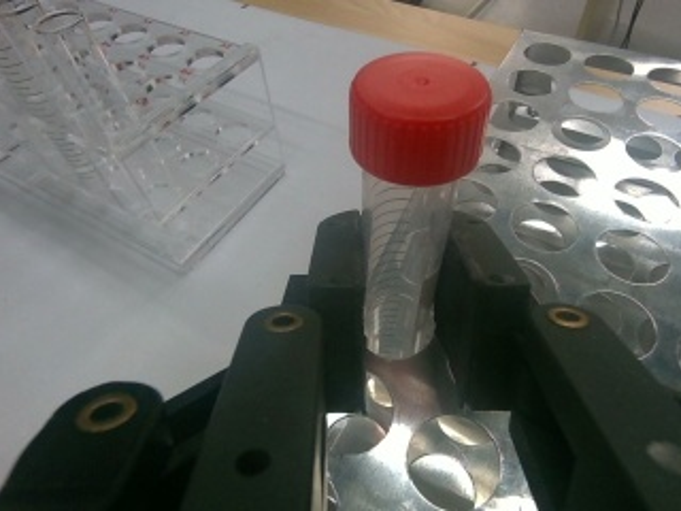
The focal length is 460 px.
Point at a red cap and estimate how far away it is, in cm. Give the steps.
Position in the image: (420, 96)
Edges: (352, 119), (486, 119)
Size in pixels = 486 - 352 = 134 px
Actual size ≈ 1.8 cm
Depth = focal length · actual size / size in pixels = 460 · 1.8 / 134 = 6.2 cm
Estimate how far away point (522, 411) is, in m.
0.077
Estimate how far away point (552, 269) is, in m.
0.122
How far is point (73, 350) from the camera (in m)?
0.193
